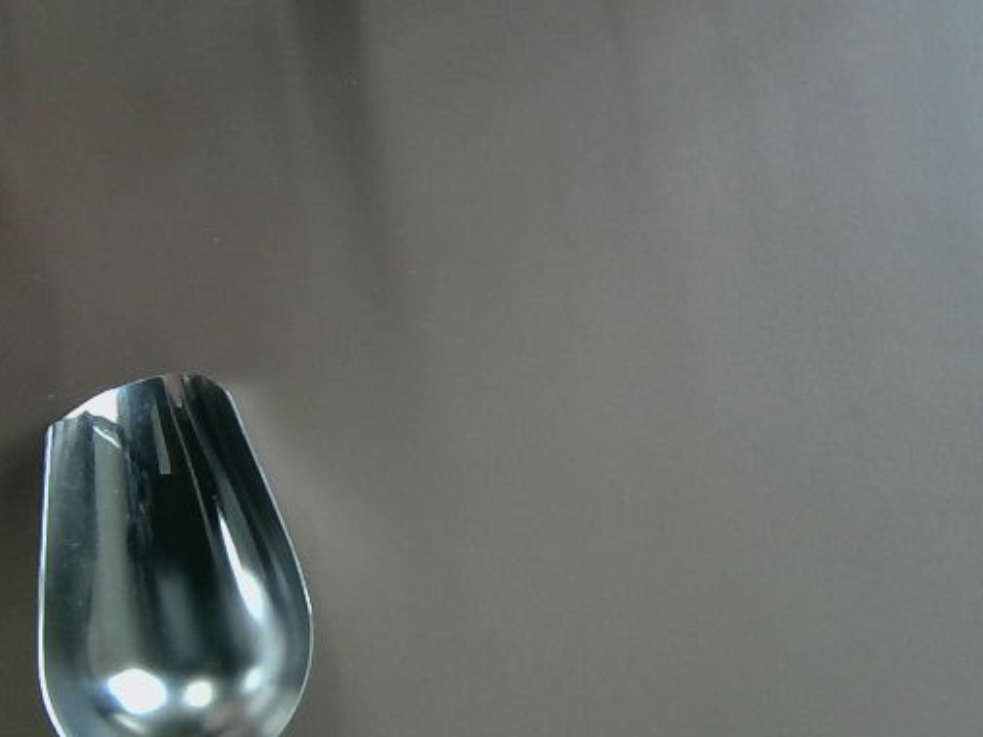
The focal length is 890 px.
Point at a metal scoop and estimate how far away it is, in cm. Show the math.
Pixel: (177, 612)
Opposite edges: (39, 602), (308, 602)
Size in pixels = 308 - 39 = 269 px
True size: about 9.9 cm
Distance from the camera = focal length * true size / size in pixels = 890 * 9.9 / 269 = 32.8 cm
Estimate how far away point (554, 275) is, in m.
0.364
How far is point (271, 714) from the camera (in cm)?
32.2
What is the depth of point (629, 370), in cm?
36.4
